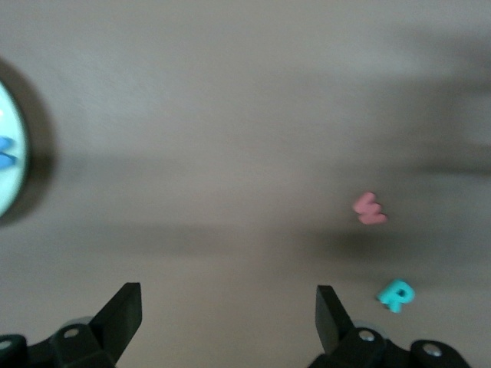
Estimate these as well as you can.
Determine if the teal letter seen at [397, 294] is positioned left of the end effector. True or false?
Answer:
False
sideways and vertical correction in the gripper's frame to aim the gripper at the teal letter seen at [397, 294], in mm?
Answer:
178 millimetres right; 73 millimetres down
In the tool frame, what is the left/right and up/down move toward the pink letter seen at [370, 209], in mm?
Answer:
142 millimetres right; 24 millimetres up
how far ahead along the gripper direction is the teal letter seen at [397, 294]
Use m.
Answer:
0.163 metres
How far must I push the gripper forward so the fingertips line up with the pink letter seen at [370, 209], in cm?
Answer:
15.9 centimetres
